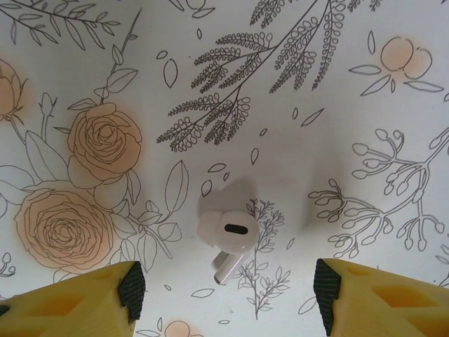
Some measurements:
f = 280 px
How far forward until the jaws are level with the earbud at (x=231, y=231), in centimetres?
Estimated 0.7 cm.

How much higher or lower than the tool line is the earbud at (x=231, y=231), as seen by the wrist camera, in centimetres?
Target offset 1.2 cm up.

